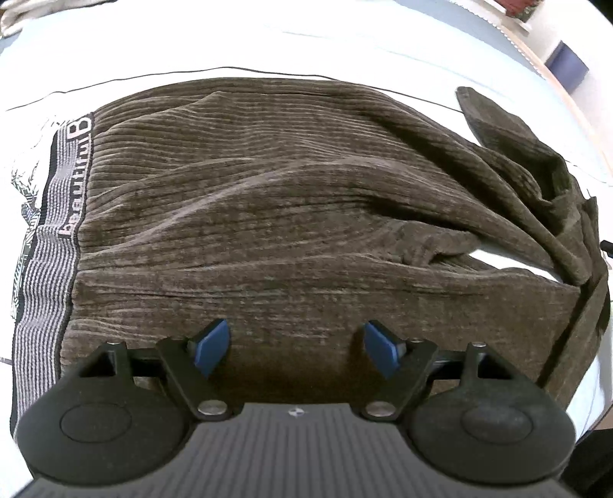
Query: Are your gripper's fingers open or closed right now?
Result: They are open, with a gap between them.
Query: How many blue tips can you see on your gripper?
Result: Two
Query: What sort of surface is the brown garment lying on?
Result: A white sheet with dark lines and patterns
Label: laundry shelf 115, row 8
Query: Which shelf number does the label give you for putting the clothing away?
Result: Shelf 115
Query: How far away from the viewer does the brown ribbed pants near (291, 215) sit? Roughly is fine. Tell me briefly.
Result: About 0.18 m.
